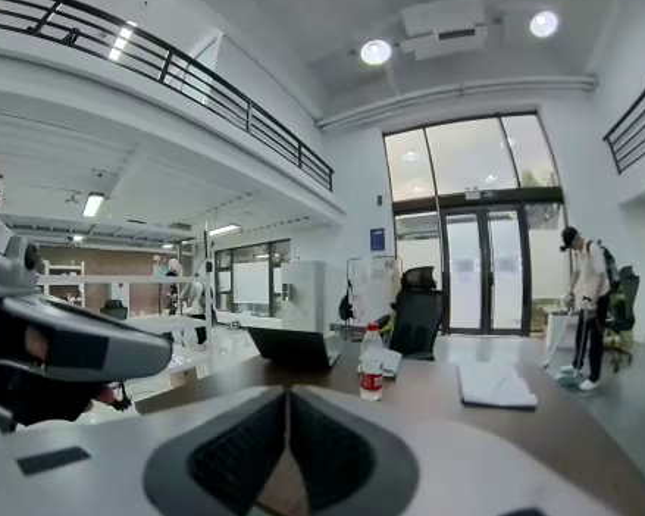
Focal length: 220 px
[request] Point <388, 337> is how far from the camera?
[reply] 3.58 m.
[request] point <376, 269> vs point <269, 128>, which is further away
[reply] Point <376, 269>.
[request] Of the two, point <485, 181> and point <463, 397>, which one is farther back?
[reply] Point <485, 181>.
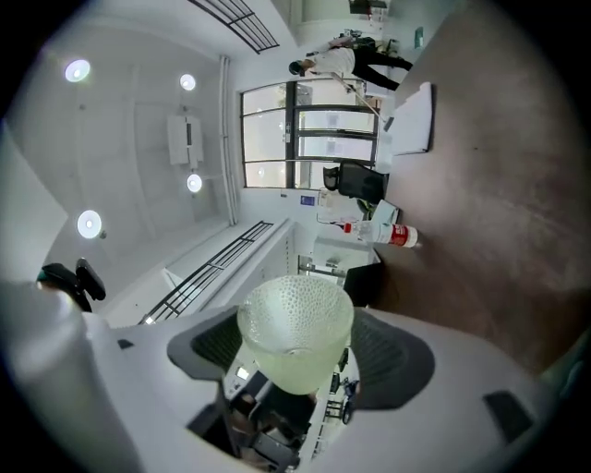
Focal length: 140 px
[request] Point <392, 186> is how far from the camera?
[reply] 0.55 m.
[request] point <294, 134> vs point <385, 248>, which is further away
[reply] Point <294, 134>.
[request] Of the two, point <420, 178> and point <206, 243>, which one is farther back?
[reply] Point <206, 243>.
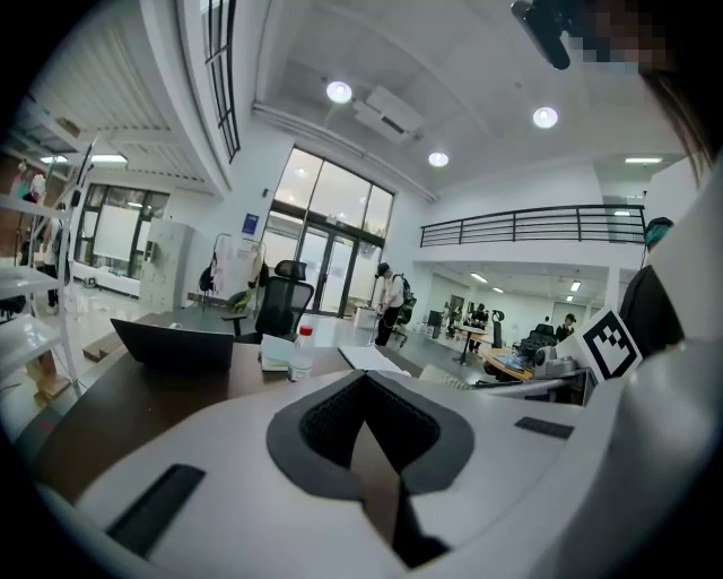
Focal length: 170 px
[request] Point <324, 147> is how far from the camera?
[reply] 3.77 m.
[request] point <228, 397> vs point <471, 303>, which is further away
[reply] Point <471, 303>.
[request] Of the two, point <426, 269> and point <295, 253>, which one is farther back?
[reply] Point <426, 269>.
